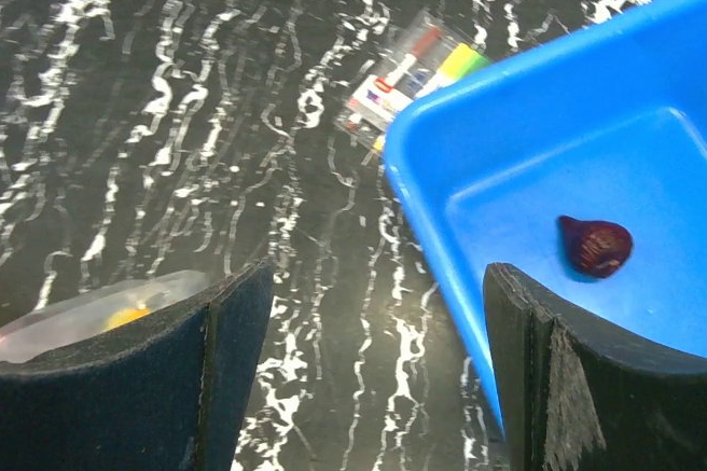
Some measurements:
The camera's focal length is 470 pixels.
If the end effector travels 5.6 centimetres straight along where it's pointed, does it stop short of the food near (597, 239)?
Yes.

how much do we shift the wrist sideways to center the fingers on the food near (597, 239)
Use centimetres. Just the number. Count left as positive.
-16.1

